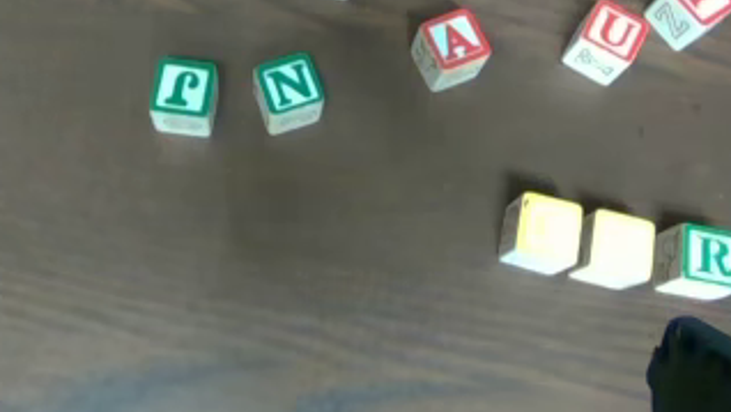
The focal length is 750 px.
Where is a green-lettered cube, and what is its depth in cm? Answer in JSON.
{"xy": [187, 81], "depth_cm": 37.7}
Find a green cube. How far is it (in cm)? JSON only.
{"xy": [697, 249], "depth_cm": 35.8}
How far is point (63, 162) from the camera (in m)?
0.388
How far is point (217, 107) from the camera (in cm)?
40.5
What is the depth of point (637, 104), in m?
0.419
